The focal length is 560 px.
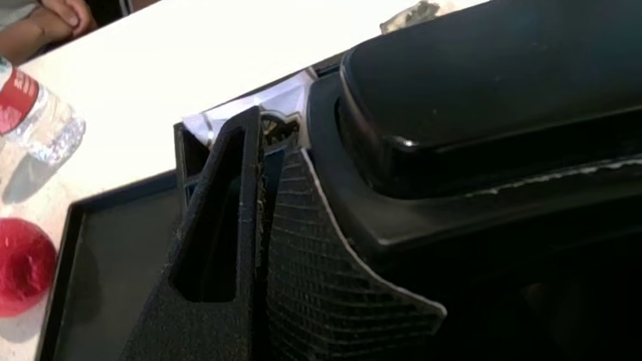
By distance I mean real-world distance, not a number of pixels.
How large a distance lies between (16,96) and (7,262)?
161 millimetres

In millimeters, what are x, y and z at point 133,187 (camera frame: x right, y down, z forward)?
(-155, 6, 453)

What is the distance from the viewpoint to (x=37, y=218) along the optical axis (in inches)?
20.49

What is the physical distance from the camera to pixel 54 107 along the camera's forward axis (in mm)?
522

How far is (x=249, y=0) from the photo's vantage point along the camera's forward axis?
51.3 centimetres

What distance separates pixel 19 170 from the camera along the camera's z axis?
0.576 meters

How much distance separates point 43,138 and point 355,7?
32.1cm

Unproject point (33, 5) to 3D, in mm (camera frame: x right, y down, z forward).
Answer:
(-590, -358, 1087)

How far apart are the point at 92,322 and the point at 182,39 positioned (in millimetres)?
277

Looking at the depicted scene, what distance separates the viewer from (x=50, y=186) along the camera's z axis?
0.536 m

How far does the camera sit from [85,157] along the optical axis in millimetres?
530

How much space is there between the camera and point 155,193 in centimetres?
45.4

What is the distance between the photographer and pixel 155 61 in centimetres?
54.5

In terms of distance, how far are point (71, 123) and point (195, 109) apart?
0.151 m

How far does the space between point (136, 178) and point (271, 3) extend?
0.644 ft

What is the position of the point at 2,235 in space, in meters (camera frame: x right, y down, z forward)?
(-0.252, 0.044, 0.424)

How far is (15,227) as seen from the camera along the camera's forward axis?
0.435 meters
